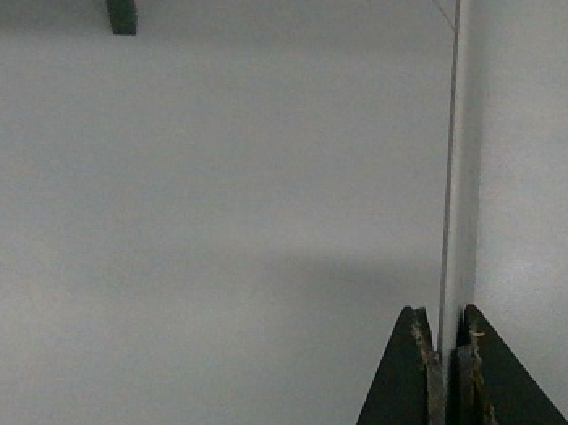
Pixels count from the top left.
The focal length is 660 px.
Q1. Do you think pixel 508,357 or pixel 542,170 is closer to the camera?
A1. Pixel 508,357 is in front.

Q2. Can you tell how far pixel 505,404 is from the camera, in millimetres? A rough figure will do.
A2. Roughly 74 millimetres.

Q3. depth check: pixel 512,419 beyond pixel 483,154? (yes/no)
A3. no

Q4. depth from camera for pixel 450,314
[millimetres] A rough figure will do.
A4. Maybe 98 millimetres.

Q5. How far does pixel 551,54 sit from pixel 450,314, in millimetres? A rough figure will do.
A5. Estimated: 92 millimetres.

